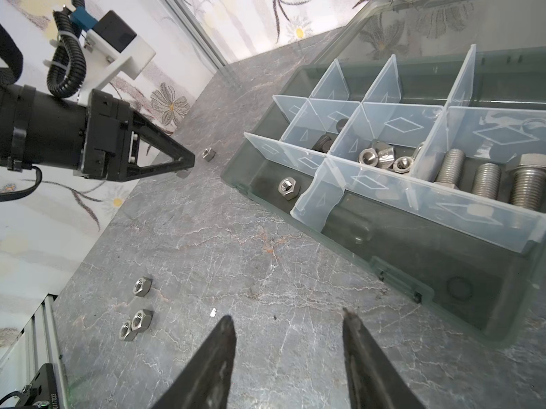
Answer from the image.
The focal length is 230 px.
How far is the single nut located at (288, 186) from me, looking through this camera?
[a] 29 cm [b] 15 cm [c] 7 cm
a

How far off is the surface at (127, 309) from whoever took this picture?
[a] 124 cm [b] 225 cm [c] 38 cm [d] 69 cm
c

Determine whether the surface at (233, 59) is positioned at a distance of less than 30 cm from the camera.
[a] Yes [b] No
b

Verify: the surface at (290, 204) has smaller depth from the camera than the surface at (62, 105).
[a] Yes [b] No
b

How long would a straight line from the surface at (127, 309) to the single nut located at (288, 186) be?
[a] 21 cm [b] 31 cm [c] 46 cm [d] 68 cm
b

